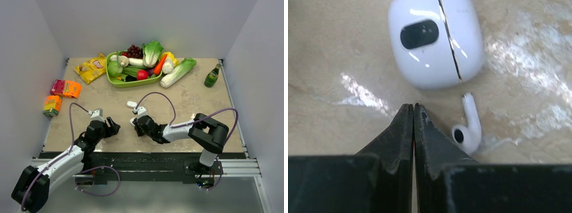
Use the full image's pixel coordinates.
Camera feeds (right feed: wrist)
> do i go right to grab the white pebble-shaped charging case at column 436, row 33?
yes
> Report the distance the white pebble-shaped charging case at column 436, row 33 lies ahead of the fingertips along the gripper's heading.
0.7 inches along the approach axis.
